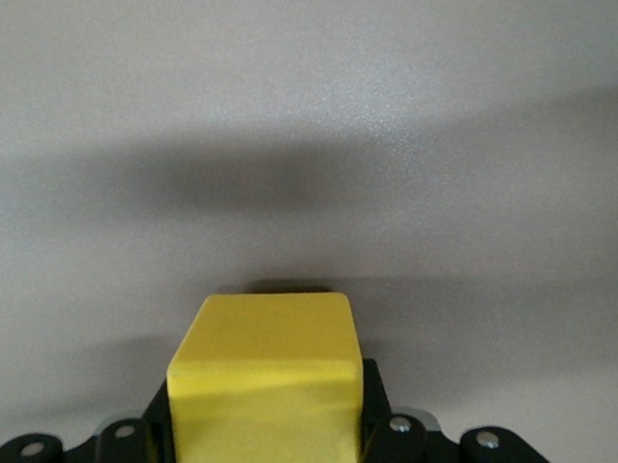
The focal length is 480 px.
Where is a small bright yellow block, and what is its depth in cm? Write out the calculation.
Position in the image: (267, 372)
Edges: (170, 397), (361, 397)
Apparent size = 361 - 170 = 191 px
Physical size ≈ 4.9 cm
Distance = focal length · physical size / apparent size = 480 · 4.9 / 191 = 12.3 cm
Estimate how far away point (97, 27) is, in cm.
16.6
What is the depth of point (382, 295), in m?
0.174
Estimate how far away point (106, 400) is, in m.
0.178
